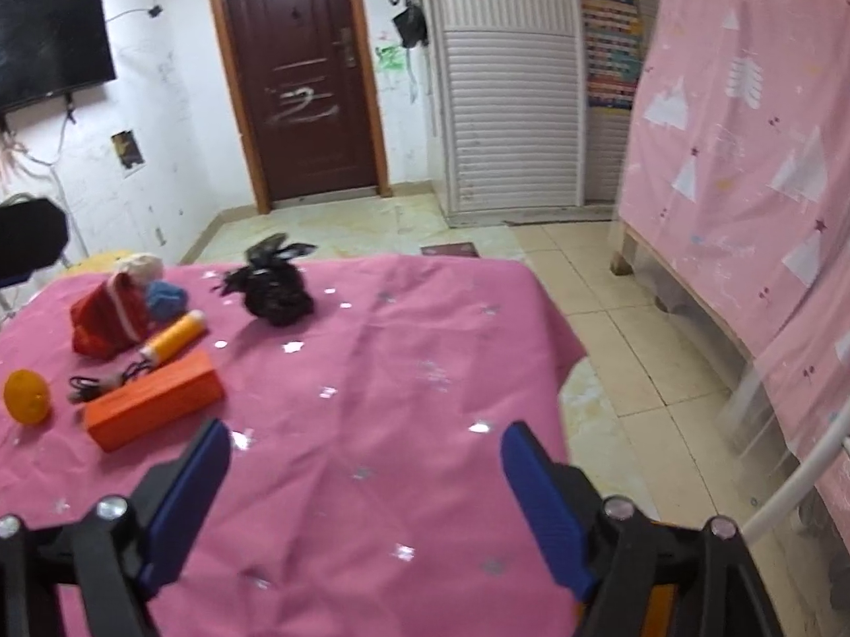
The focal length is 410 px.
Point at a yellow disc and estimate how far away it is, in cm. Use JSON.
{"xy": [26, 396], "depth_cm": 21.7}
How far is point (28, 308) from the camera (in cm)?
39.4
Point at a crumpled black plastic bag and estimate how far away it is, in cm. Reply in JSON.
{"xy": [274, 291], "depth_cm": 27.8}
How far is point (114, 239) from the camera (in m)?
1.507
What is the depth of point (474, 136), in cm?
177.2
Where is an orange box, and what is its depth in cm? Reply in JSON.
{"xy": [154, 399], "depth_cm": 21.0}
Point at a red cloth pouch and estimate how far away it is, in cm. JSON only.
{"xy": [107, 314], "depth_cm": 28.4}
